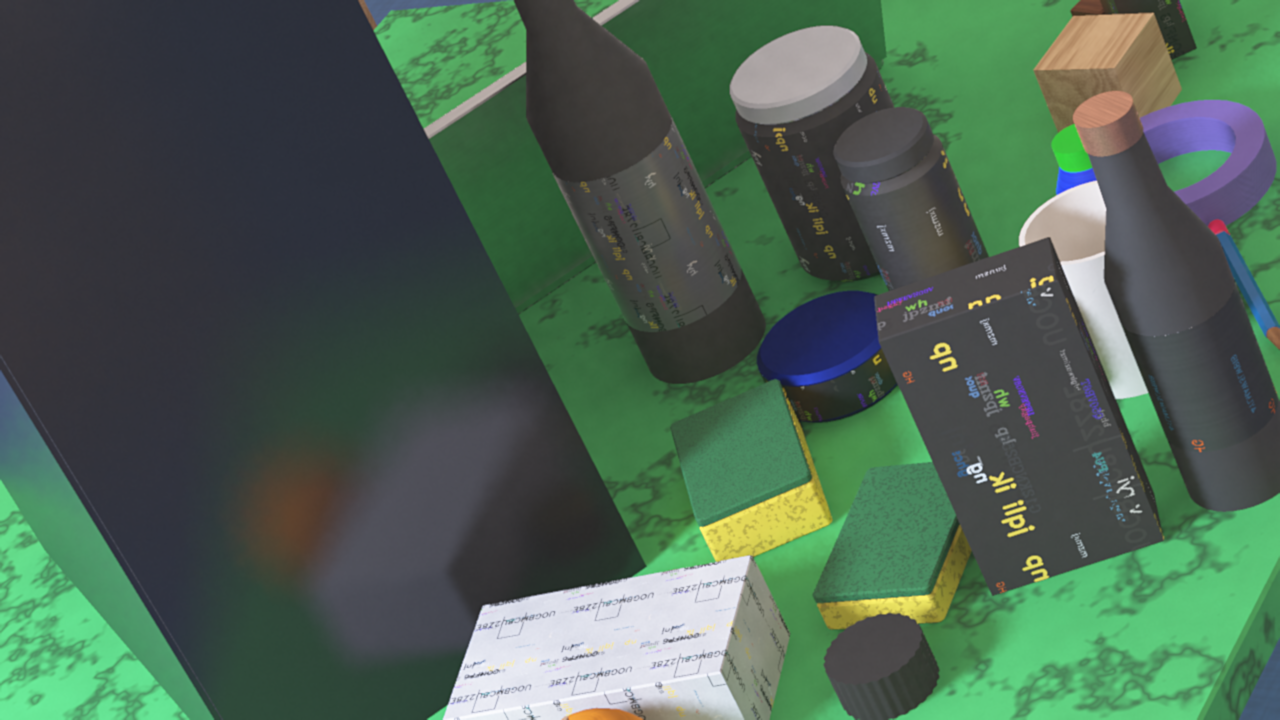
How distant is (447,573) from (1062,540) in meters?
0.336

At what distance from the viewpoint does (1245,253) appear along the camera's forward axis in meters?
1.973

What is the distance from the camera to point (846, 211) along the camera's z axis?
2075 mm

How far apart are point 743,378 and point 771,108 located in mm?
160

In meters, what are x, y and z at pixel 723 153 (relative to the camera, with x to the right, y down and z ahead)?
(0.053, -0.132, 2.259)

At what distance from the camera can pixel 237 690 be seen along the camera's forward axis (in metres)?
1.863

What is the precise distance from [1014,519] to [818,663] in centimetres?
13.0

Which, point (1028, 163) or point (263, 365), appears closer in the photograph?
point (263, 365)

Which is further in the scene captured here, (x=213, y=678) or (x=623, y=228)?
(x=623, y=228)

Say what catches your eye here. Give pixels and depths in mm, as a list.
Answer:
- sponge (894,550): 1836 mm
- cap (881,667): 1761 mm

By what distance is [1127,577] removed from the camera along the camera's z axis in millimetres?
1784

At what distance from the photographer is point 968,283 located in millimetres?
1738

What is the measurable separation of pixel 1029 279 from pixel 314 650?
1.443ft

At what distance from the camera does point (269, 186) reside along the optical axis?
1.776 meters

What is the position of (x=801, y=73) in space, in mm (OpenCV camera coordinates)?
(94, -167, 2059)

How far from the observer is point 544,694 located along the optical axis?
5.909 ft

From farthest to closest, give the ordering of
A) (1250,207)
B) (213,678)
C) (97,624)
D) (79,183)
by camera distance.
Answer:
(97,624) > (1250,207) > (213,678) > (79,183)

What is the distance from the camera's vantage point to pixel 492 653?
1848 millimetres
